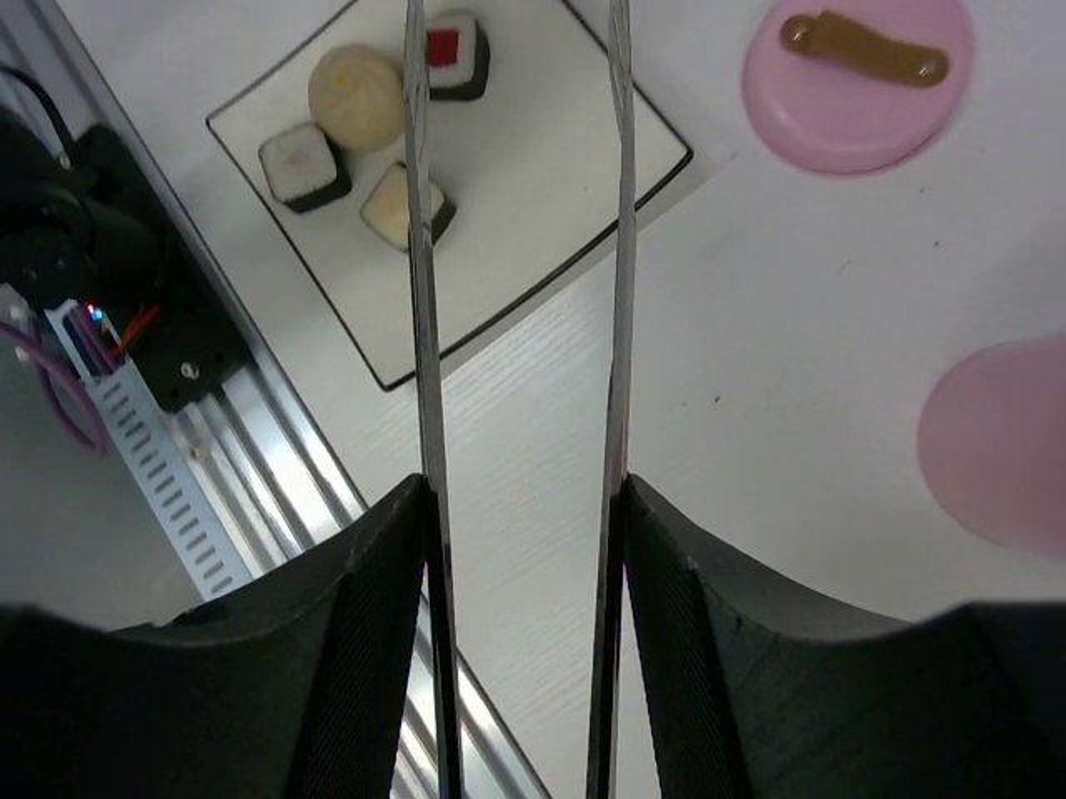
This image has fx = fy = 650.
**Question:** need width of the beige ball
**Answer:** It's about 2.1 inches across.

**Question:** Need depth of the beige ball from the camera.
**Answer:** Approximately 14.2 inches.

